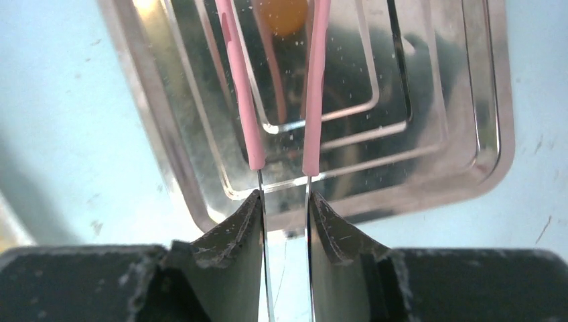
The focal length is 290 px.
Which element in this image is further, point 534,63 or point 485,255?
point 534,63

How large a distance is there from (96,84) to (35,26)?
57 millimetres

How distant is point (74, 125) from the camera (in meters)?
0.227

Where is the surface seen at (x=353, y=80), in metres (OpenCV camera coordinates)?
(0.049, -0.059, 0.211)

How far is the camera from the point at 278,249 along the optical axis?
0.248 metres

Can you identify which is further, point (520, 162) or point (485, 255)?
point (520, 162)

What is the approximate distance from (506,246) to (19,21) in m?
0.418

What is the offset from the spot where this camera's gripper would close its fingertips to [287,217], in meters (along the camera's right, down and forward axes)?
(0.001, 0.028, 0.087)

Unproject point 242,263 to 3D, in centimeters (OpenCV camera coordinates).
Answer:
(-1.1, 2.6, 7.2)

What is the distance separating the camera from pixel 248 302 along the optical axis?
82 millimetres

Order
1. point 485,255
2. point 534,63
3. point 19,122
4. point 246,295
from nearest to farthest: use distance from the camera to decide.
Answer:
point 485,255
point 246,295
point 534,63
point 19,122

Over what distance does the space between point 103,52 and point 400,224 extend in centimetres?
26.7

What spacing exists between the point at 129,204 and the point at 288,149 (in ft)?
0.470

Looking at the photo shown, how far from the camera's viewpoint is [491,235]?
237 millimetres

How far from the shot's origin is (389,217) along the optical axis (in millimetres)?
225

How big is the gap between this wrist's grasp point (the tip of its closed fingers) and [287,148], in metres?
0.081

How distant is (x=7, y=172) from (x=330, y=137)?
0.271 meters

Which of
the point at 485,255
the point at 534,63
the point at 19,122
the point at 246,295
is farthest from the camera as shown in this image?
the point at 19,122

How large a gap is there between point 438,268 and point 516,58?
0.239 meters

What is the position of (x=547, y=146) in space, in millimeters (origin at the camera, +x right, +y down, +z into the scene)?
(198, -11, 217)

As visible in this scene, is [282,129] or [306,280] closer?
[282,129]

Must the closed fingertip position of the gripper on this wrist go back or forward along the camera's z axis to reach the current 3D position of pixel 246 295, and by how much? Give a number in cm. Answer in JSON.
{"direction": "back", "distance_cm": 6.9}

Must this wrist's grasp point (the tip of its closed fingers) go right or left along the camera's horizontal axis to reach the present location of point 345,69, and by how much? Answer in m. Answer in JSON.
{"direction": "right", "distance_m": 0.043}

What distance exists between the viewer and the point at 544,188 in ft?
0.738

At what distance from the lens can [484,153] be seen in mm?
215

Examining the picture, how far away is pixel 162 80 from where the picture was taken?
215 millimetres

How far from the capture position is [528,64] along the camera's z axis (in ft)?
0.665
